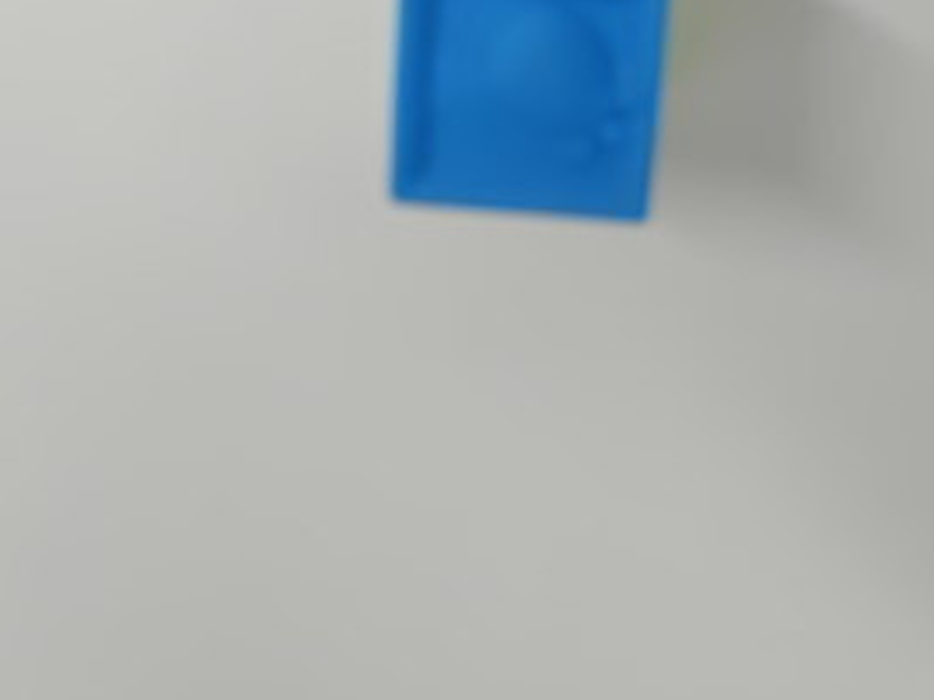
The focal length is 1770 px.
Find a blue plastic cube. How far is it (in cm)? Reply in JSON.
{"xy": [533, 29], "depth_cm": 35.2}
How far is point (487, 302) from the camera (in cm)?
47.4
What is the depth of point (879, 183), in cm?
46.4
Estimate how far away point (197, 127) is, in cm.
46.0
